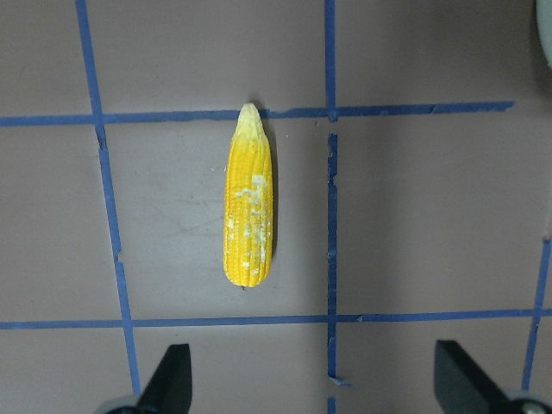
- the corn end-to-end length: 0.181 m
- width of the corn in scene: 0.046 m
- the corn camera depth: 0.382 m
